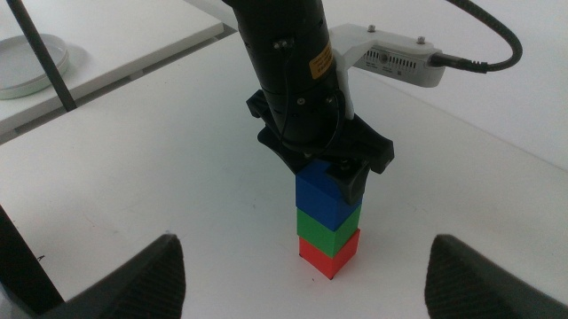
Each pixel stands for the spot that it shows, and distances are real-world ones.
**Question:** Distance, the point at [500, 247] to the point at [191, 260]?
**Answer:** 14.8 inches.

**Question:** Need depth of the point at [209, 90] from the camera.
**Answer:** 28.0 inches.

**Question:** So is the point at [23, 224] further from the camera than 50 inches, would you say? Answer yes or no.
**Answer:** No.

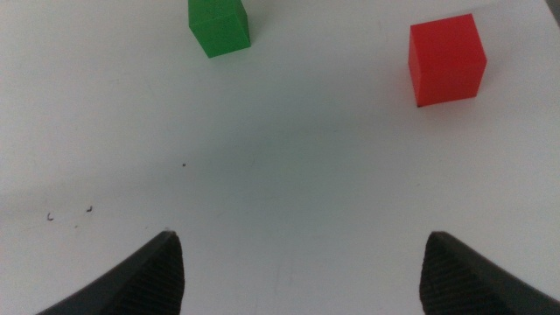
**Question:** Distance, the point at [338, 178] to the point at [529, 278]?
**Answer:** 6.3 inches.

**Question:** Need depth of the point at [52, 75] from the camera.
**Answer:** 19.0 inches.

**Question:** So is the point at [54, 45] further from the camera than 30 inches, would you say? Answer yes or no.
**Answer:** No.

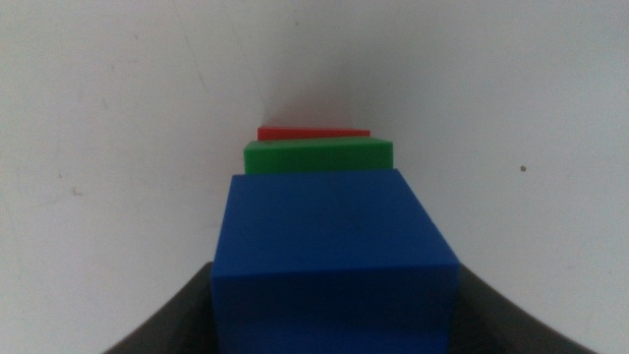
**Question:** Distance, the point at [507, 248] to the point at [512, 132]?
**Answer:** 2.7 inches.

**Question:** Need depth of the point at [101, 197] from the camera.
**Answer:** 9.3 inches.

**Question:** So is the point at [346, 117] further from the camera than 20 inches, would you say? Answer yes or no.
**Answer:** No.

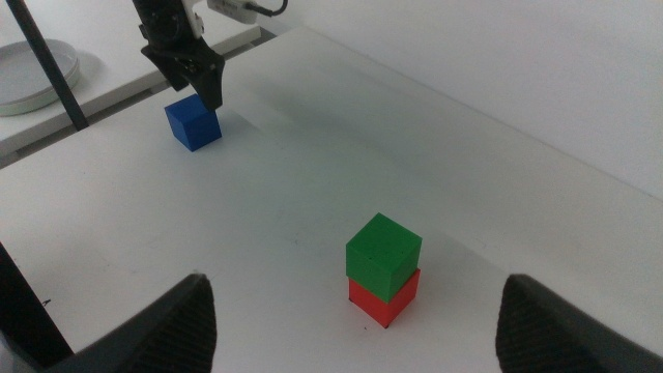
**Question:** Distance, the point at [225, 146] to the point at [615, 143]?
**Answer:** 19.6 inches.

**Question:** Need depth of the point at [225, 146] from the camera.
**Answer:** 26.0 inches.

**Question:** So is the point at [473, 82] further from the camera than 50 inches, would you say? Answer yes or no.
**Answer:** No.

